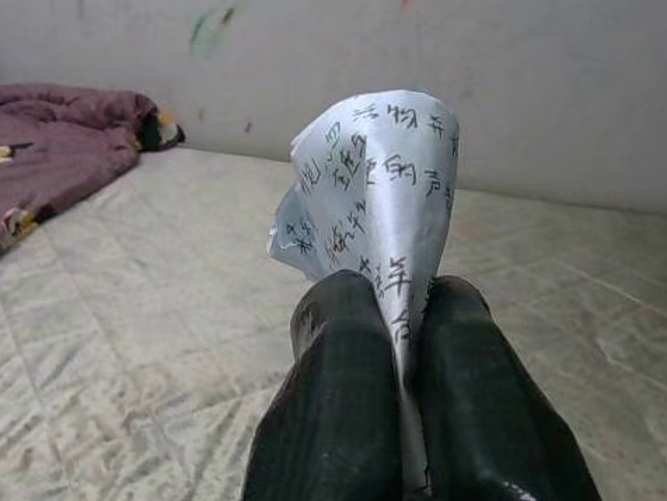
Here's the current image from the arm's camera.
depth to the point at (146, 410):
58.1cm
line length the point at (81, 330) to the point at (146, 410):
17.2cm
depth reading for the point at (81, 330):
69.1cm
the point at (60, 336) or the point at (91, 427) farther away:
the point at (60, 336)
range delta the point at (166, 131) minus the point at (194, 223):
31.8cm
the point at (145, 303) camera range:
75.4cm
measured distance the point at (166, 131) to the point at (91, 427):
86.7cm
